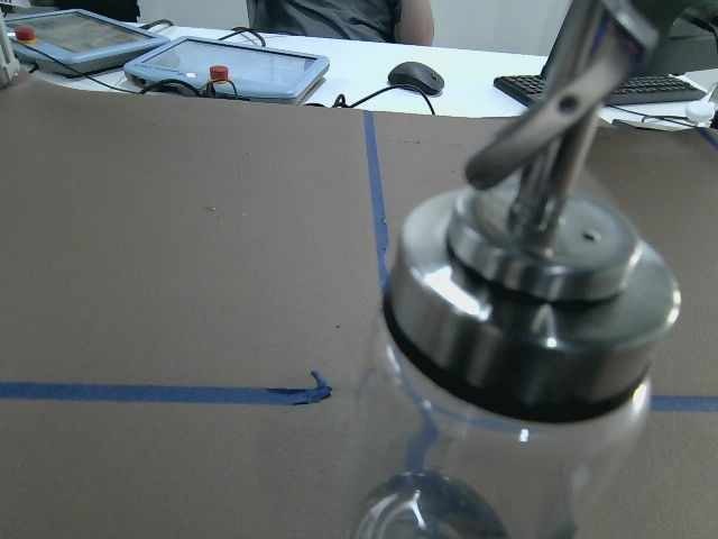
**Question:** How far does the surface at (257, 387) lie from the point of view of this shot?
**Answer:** Looks like 271 mm.

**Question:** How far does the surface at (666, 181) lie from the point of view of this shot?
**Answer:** Looks like 520 mm.

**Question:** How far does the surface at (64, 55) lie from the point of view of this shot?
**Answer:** Looks like 850 mm.

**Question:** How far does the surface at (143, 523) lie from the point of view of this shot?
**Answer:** Looks like 212 mm.

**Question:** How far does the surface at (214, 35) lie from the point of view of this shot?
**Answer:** Looks like 1073 mm.

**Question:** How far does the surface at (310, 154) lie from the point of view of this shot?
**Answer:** Looks like 489 mm.

